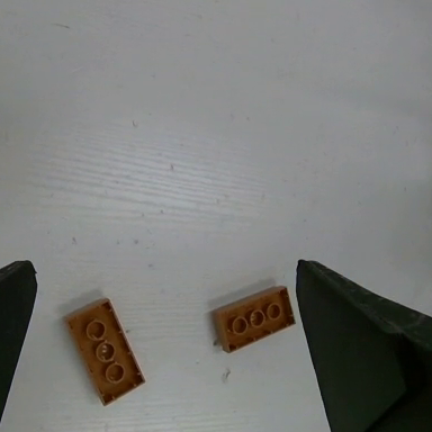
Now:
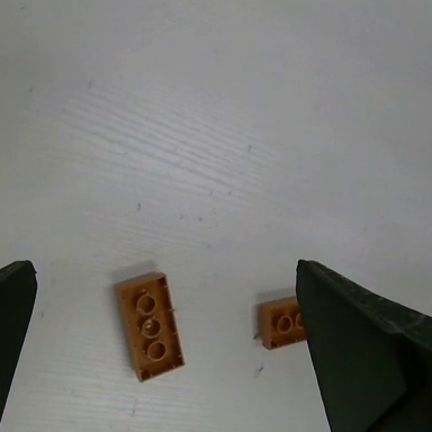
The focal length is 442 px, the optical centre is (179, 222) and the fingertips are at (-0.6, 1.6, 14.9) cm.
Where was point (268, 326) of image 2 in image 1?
[223, 330]
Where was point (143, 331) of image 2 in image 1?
[98, 356]
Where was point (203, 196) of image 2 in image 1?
[134, 220]
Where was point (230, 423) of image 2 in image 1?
out of view
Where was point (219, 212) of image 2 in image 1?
[154, 231]
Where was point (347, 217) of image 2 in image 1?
[284, 212]
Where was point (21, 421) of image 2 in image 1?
out of view
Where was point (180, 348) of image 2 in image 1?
[138, 366]
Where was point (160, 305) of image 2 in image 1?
[110, 328]
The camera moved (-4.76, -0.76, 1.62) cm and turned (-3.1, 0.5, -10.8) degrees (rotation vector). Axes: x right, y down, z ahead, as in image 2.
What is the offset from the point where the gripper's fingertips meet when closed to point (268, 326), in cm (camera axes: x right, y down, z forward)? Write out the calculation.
Match in image 1: (223, 330)
Lens distortion: small
Without the rotation = (223, 330) rotated by (3.1, -0.5, 10.8) degrees = (200, 311)
Disparity in x = 200 - 268 = -68 px
Pixels from centre = 200 - 179 = 21 px
Depth = (focal length * move right - pixels from centre * move ahead) / disparity = (442 * (-4.76) - 21 * 1.62) / (-68) = (-2103.92 - 34.02) / (-68) = -2137.94 / (-68) = 31.4 cm
Right of the camera = (x - centre x) * depth / focal length = (268 - 179) * 31.4 / 442 = 6.3 cm
Down from the camera = (y - centre y) * depth / focal length = (326 - 222) * 31.4 / 442 = 7.4 cm
From the fingertips = (right, down, depth) - fingertips = (6.3, 7.4, 31.4) - (-0.6, 1.6, 14.9) = (6.9, 5.8, 16.5) cm
Would the fingertips close on that exact spot? no
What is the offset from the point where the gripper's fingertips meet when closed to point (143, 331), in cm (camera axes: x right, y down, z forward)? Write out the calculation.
Match in image 1: (98, 356)
Lens distortion: small
Without the rotation = (98, 356) rotated by (3.1, -0.5, 10.8) degrees = (74, 313)
Disparity in x = 74 - 143 = -69 px
Pixels from centre = 74 - 179 = -105 px
Depth = (focal length * move right - pixels from centre * move ahead) / disparity = (442 * (-4.76) - (-105) * 1.62) / (-69) = (-2103.92 - (-170.1)) / (-69) = -1933.82 / (-69) = 28.0 cm
Right of the camera = (x - centre x) * depth / focal length = (143 - 179) * 28.0 / 442 = -2.3 cm
Down from the camera = (y - centre y) * depth / focal length = (331 - 222) * 28.0 / 442 = 6.9 cm
From the fingertips = (right, down, depth) - fingertips = (-2.3, 6.9, 28.0) - (-0.6, 1.6, 14.9) = (-1.7, 5.3, 13.1) cm
Would the fingertips close on that exact spot? no
